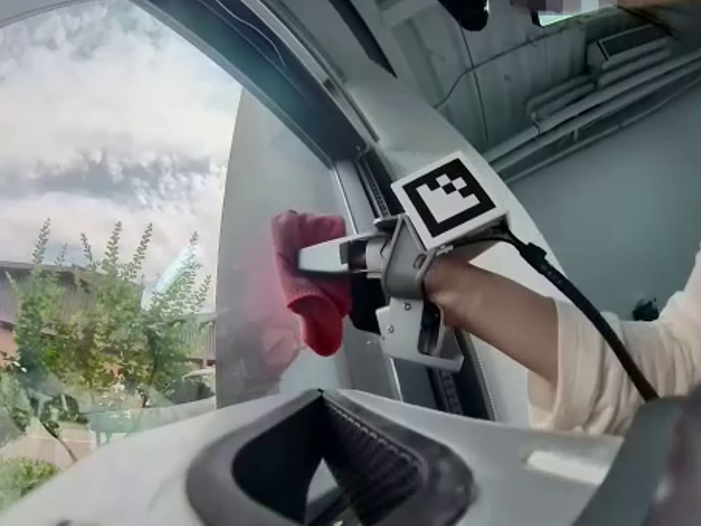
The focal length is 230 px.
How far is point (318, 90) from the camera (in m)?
0.464
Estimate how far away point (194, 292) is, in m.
2.090
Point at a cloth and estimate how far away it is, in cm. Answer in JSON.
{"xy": [321, 300], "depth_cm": 21.3}
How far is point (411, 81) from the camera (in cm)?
109.5
